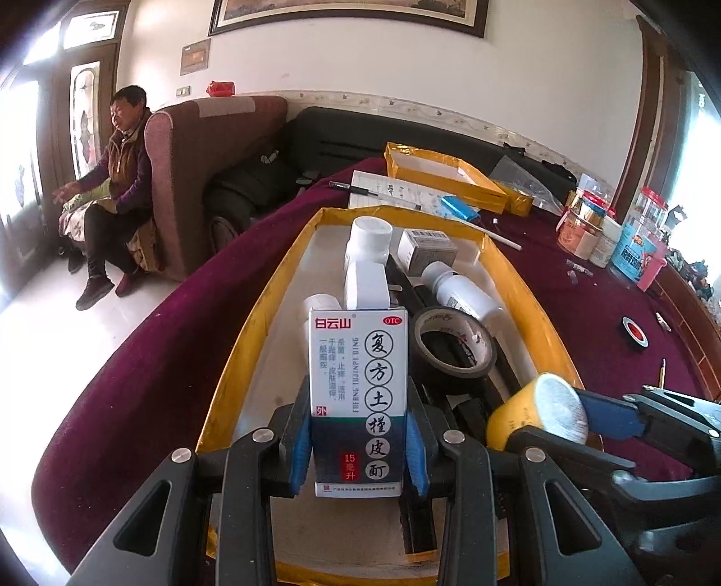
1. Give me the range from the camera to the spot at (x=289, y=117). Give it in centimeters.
Estimated at 147.7 cm.
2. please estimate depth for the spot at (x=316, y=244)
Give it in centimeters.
Roughly 25.4 cm from the viewpoint.
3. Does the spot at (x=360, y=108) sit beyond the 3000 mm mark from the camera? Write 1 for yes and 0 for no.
0
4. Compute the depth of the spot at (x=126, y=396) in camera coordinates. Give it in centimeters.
I'd say 11.7 cm.
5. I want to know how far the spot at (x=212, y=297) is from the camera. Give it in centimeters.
That's 19.0 cm.
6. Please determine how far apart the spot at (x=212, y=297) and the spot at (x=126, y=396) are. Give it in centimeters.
It comes to 10.0 cm.
